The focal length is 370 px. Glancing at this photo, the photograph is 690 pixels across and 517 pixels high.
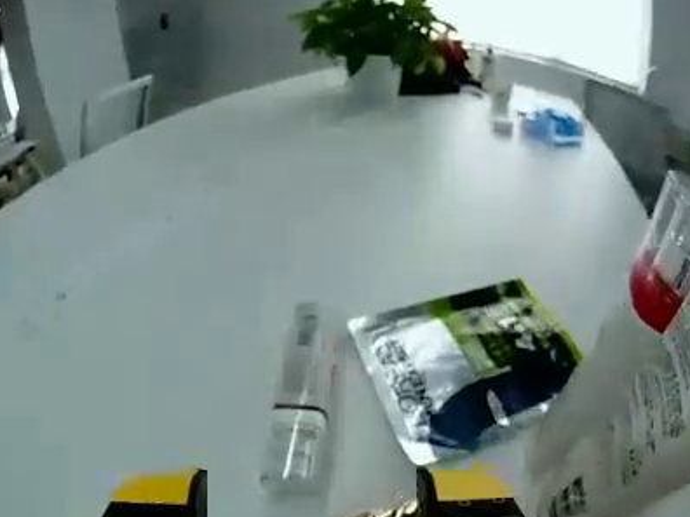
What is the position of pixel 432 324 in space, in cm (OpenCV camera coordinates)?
(6.3, 4.5, 25.5)

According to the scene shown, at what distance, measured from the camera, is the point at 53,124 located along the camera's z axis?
1.661m

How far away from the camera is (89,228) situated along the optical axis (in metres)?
0.412

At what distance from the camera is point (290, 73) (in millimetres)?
2240

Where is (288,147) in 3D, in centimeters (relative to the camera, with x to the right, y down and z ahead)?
(-8.9, -18.7, 59.2)

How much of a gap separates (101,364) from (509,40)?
7.536 ft

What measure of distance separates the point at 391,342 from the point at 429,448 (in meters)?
0.080

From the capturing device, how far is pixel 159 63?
7.747 ft

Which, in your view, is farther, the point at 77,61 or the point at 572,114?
the point at 77,61

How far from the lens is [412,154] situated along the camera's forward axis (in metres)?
0.554

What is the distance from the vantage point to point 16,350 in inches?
9.19

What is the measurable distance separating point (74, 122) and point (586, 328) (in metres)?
2.647

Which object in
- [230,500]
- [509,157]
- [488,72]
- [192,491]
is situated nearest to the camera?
[192,491]

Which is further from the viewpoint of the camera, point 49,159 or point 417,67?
point 49,159

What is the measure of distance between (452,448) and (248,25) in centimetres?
263.2

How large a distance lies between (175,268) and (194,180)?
0.746 feet

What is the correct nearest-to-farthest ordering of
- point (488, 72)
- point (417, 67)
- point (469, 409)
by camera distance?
1. point (469, 409)
2. point (417, 67)
3. point (488, 72)

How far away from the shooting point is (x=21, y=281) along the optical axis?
1.066 ft

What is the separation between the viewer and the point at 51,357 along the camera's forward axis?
230 millimetres

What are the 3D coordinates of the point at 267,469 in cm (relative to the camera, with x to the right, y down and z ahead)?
(-3.6, 10.2, 15.6)

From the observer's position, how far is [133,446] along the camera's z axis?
0.578ft

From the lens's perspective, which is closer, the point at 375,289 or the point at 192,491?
the point at 192,491

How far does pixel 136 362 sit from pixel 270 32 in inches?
96.77
